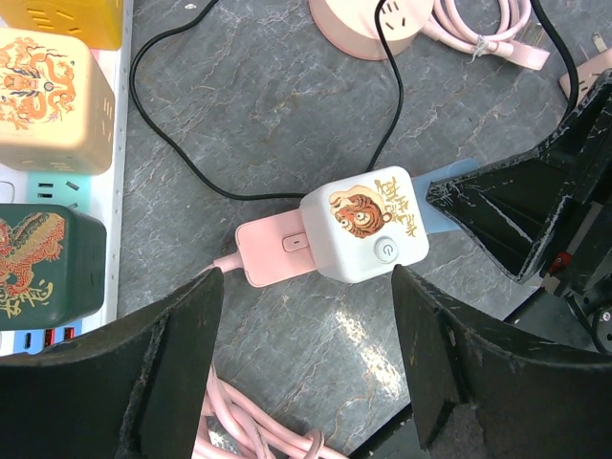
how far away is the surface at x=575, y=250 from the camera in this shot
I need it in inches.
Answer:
Roughly 6.4 inches from the viewpoint.
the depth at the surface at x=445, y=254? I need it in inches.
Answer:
Around 12.4 inches.
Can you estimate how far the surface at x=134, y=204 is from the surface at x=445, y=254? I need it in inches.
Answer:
Roughly 9.6 inches in a straight line.
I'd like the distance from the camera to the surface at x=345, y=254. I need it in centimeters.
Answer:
20.1 centimeters from the camera.
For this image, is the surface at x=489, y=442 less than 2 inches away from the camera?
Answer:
No.
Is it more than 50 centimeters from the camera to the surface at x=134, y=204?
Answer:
No.
